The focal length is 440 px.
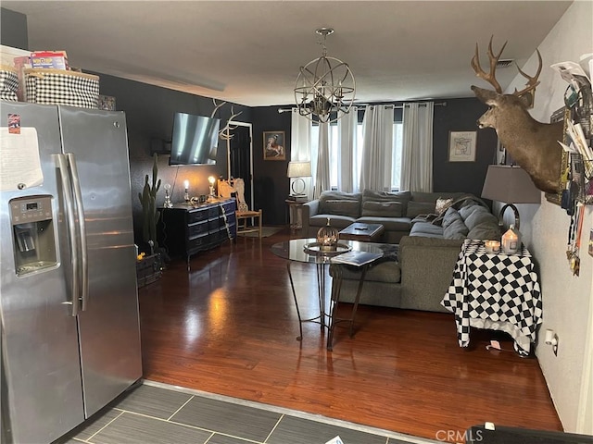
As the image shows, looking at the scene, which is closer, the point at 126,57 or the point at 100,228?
the point at 100,228

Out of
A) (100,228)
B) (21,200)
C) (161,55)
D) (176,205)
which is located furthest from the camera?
(176,205)

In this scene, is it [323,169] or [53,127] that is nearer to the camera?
[53,127]

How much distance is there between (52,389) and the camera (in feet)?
7.11

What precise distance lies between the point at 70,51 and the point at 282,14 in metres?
2.04

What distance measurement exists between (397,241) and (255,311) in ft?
11.0

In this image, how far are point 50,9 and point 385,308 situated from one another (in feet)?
11.5

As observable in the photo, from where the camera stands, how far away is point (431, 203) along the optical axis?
7.20 metres

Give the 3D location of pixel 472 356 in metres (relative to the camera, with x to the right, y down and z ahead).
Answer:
(1.29, 0.99, 3.21)

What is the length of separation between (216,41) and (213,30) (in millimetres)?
321

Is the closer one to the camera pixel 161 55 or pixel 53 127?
pixel 53 127

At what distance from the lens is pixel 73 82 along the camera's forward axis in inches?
89.1

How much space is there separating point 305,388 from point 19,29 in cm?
285

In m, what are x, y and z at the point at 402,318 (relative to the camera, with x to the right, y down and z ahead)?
(0.95, 0.87, 3.91)

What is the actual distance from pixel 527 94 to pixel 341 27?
141 cm

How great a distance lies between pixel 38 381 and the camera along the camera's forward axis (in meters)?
2.09

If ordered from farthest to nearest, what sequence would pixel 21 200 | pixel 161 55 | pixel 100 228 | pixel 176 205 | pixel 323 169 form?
pixel 323 169
pixel 176 205
pixel 161 55
pixel 100 228
pixel 21 200

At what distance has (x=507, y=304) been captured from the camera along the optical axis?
125 inches

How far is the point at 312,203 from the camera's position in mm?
7355

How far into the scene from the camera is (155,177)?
5.26 metres

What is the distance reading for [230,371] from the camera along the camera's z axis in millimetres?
3010

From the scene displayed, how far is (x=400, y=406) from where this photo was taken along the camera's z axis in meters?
2.59

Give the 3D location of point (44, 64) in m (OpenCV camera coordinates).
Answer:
(-1.29, -0.81, 2.23)
